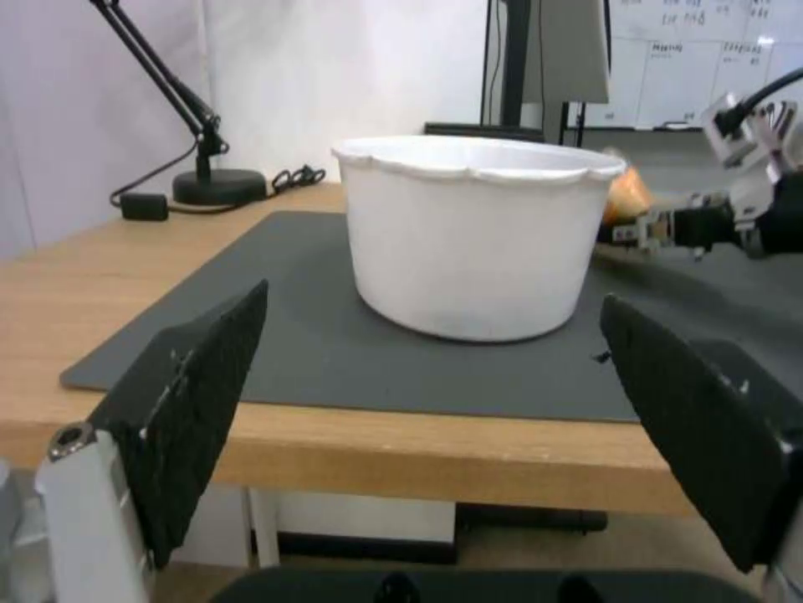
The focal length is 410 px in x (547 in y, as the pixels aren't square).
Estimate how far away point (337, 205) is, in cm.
66.9
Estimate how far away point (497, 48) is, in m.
0.95
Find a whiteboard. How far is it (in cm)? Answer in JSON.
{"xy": [682, 53], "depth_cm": 258.9}
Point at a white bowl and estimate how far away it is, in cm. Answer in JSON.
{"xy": [473, 231], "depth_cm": 26.3}
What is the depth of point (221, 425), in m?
0.10
